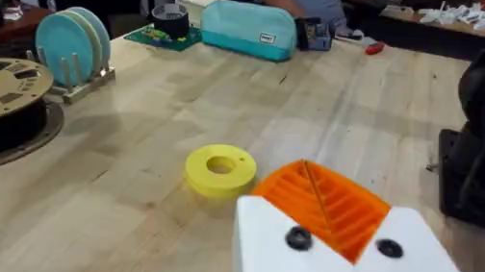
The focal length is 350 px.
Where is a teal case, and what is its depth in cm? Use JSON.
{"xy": [249, 29], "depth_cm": 76.1}
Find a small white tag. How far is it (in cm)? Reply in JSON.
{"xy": [267, 38], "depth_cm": 74.8}
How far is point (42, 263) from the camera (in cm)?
32.8
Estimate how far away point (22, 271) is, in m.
0.320
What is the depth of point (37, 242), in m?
0.347
